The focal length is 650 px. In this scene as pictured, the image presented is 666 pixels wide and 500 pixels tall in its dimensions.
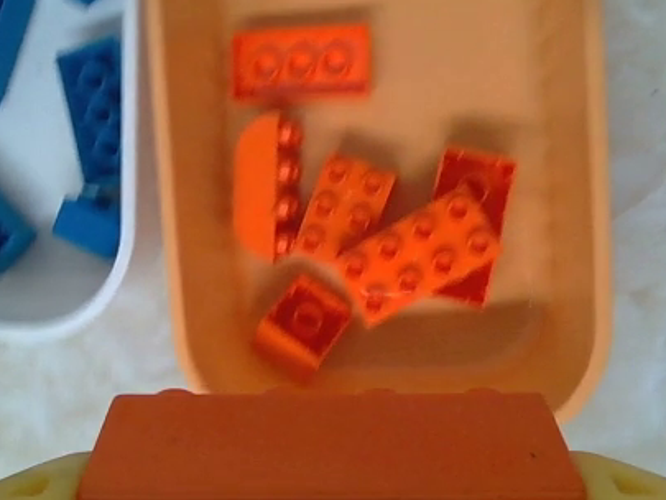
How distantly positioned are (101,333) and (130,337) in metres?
0.017

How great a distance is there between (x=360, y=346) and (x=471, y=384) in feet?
0.174

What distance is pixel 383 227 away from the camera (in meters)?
0.298

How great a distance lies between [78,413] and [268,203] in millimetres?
161

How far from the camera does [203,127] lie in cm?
27.8

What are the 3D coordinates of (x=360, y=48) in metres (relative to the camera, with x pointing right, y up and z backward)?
(0.012, 0.088, -0.284)

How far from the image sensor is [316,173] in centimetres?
30.3

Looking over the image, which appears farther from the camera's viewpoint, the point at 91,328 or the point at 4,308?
the point at 91,328

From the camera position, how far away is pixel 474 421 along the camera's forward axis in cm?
8.7

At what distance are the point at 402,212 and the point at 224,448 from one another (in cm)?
22.5

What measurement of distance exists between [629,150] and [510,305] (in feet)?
0.281

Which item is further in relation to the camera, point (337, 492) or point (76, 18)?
point (76, 18)

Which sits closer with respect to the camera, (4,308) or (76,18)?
(4,308)

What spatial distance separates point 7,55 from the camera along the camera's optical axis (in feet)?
1.022

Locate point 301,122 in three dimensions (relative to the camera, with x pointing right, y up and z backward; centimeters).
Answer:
(-1.5, 6.0, -30.3)

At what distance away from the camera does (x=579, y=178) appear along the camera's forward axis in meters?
0.242

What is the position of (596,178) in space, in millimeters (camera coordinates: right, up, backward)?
(92, 25, -226)

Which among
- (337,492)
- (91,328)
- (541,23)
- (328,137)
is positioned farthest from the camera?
(91,328)

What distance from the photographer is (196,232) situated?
26.8 cm

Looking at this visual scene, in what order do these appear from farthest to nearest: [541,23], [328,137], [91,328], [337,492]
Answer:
[91,328]
[328,137]
[541,23]
[337,492]

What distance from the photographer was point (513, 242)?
0.292 metres

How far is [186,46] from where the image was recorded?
265 mm

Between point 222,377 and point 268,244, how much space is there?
60 millimetres
